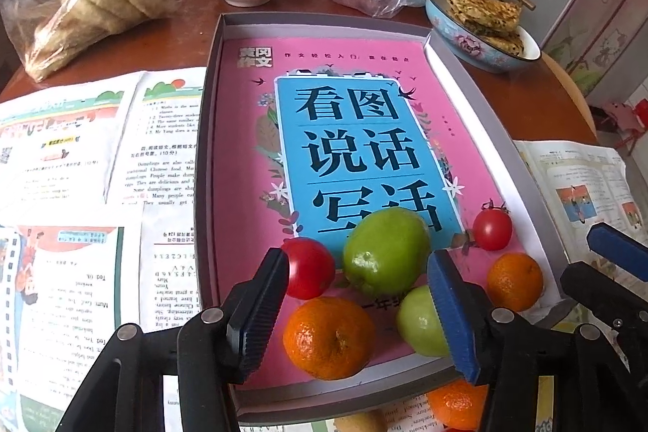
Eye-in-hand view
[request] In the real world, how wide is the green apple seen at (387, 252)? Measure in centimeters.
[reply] 4 centimeters
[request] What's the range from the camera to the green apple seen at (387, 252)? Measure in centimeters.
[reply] 14 centimeters
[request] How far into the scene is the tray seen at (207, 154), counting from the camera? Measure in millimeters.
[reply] 176 millimeters
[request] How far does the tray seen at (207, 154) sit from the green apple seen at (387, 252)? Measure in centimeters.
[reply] 12 centimeters
